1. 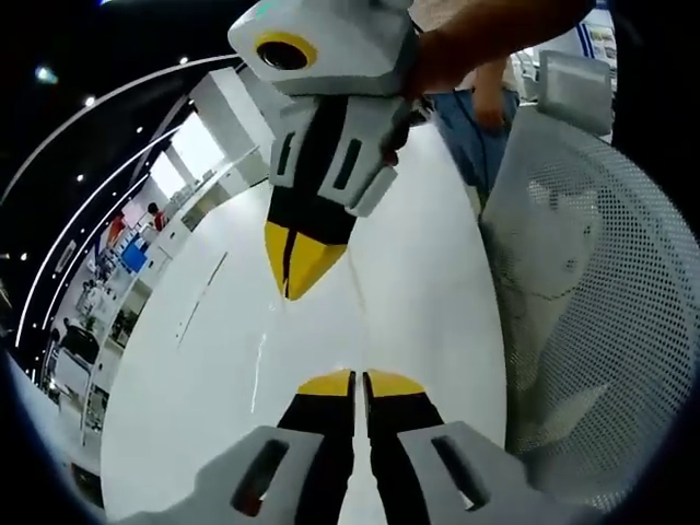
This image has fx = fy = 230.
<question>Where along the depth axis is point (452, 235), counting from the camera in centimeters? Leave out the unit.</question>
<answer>29</answer>
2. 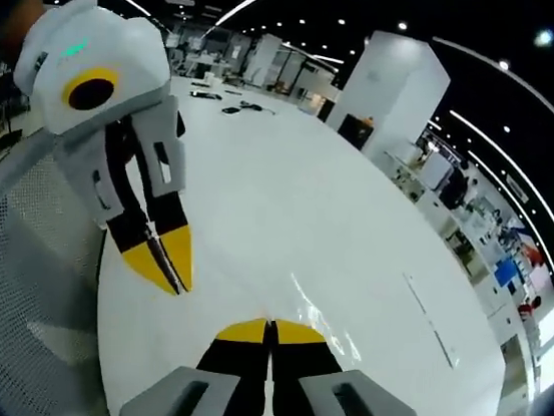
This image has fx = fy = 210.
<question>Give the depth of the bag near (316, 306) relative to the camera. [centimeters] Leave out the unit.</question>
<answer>29</answer>
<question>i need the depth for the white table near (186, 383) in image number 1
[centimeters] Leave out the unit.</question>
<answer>30</answer>
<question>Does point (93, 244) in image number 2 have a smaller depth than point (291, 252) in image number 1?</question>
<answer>No.</answer>
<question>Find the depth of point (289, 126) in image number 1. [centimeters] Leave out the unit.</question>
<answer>13</answer>
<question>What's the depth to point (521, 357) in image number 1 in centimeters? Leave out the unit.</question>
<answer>16</answer>
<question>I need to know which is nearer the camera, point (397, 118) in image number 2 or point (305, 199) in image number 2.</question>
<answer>point (305, 199) in image number 2</answer>
